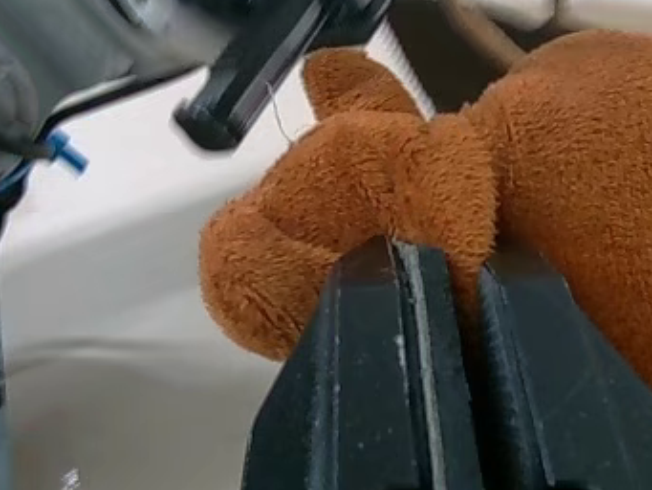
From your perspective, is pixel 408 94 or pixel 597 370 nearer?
pixel 597 370

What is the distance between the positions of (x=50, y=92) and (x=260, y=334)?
0.534 feet

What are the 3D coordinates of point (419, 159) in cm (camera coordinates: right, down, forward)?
(1.2, -1.1, 9.9)

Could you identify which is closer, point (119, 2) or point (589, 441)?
point (589, 441)

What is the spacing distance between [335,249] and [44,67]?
16.3 cm

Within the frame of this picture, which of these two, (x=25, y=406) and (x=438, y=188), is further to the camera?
(x=25, y=406)

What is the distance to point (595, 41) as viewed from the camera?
4.35 inches

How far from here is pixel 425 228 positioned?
3.73 inches

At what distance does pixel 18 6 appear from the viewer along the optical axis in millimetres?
211

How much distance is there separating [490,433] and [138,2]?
0.459ft

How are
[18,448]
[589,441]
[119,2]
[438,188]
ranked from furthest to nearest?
[18,448]
[119,2]
[438,188]
[589,441]

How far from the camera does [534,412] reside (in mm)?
63

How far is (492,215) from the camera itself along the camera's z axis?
0.316ft

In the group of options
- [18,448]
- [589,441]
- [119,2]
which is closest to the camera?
[589,441]

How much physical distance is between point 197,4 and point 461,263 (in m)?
0.104

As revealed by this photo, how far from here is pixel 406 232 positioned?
97mm

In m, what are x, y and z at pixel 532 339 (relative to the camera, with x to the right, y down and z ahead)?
(0.019, 0.009, 0.071)

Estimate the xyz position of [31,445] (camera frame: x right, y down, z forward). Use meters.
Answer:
(-0.118, 0.080, 0.313)

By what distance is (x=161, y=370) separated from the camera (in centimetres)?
32.2

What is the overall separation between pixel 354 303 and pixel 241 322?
3.4 centimetres

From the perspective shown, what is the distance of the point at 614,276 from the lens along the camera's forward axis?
94 millimetres

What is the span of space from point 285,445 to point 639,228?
0.055 meters

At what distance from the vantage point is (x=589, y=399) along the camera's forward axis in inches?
2.54
